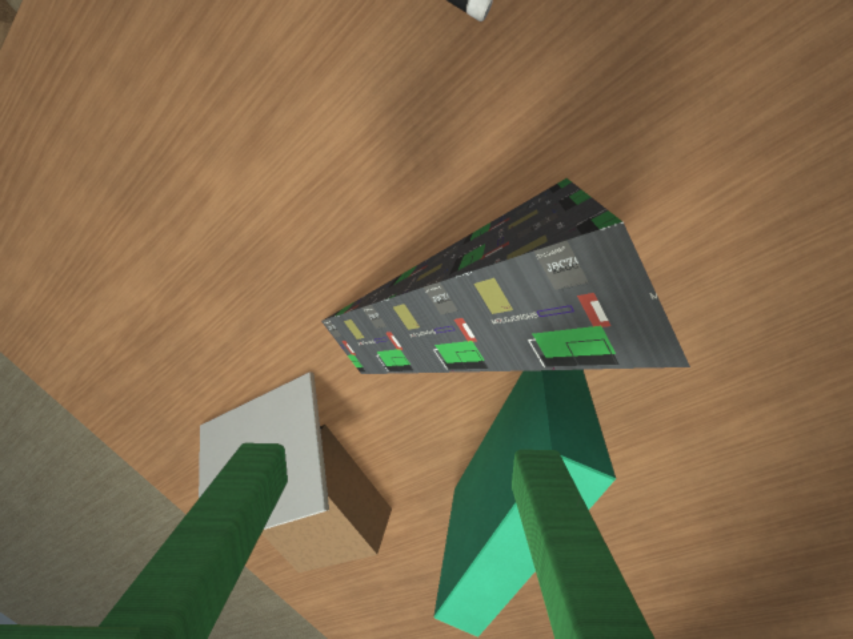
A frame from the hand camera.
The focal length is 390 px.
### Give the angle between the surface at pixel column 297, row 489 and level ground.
approximately 45°

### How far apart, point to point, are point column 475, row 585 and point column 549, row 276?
approximately 17.4 cm

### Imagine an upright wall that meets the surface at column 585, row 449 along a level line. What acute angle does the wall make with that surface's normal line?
approximately 90°

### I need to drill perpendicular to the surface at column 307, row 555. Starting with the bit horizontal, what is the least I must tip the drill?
approximately 90°

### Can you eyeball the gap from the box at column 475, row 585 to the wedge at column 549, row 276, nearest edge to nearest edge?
approximately 3.3 cm

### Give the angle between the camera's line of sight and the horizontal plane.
approximately 63°

